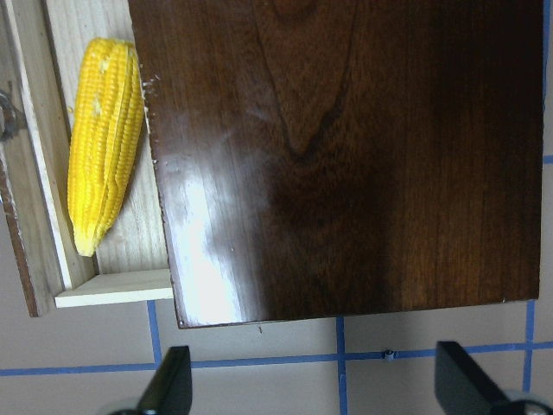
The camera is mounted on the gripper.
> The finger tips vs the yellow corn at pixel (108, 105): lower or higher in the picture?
In the picture, the finger tips appear lower than the yellow corn at pixel (108, 105).
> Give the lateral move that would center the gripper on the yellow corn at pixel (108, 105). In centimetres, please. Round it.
That's 14 centimetres left.
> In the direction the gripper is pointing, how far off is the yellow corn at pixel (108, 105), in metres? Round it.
Something like 0.16 metres.
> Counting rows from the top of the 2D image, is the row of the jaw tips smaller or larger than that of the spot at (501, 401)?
The row number is smaller for the jaw tips.
